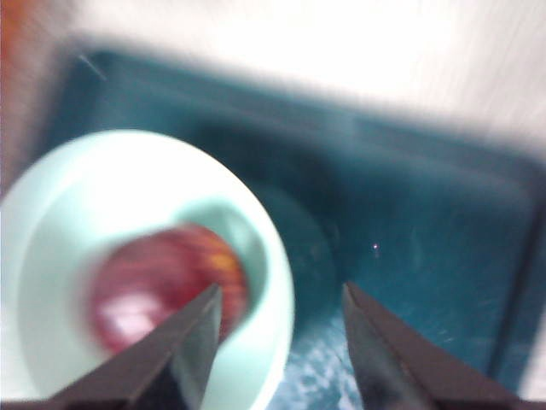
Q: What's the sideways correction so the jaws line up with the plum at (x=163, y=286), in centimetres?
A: 4.5 cm to the left
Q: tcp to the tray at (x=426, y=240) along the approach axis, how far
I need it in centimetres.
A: 5.7 cm
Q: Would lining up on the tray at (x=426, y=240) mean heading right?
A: yes
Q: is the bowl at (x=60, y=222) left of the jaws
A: yes
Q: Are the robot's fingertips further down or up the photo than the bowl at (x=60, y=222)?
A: down
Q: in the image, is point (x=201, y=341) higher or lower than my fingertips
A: lower
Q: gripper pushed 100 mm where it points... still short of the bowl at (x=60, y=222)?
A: no
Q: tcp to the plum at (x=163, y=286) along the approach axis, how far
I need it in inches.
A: 0.9 in
